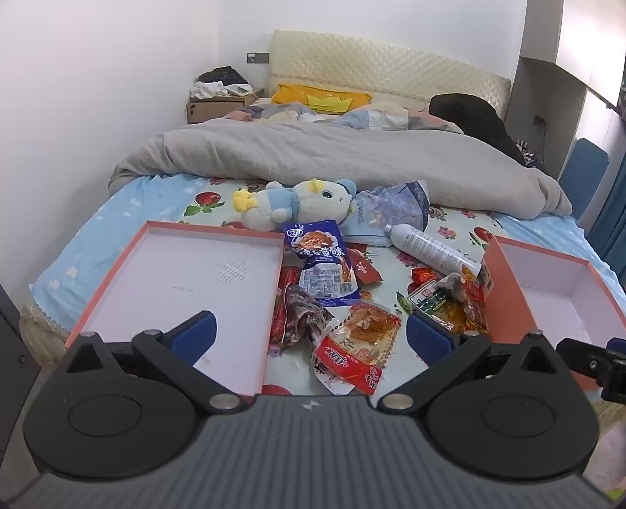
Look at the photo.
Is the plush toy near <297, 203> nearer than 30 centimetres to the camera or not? no
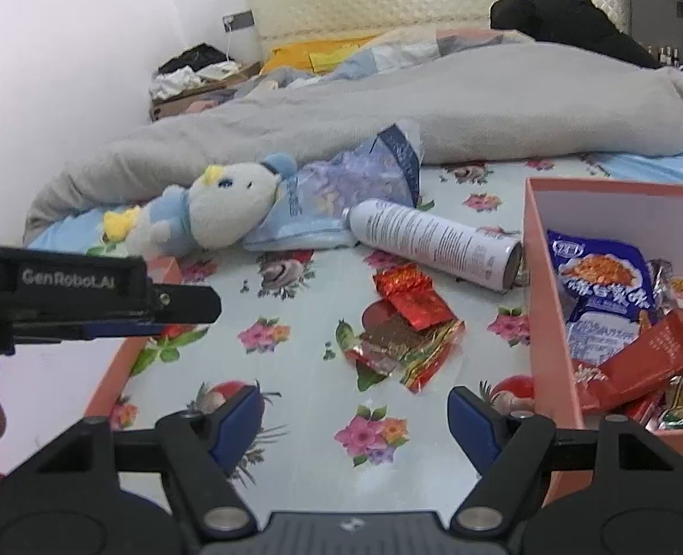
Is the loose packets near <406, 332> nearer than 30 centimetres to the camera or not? no
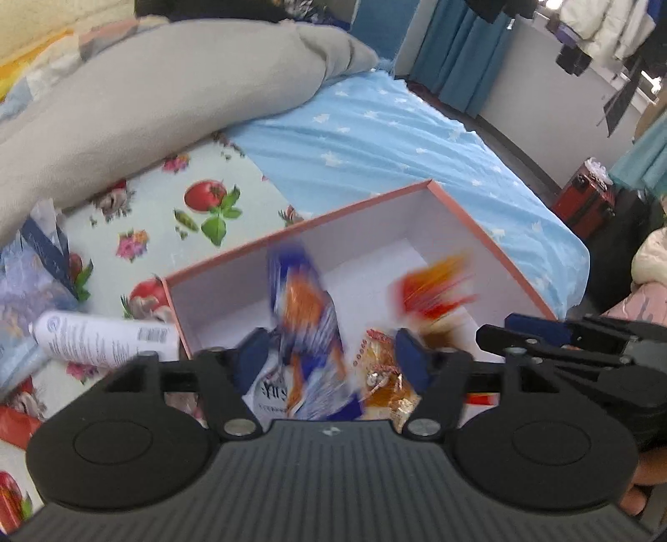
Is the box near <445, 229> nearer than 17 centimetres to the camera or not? no
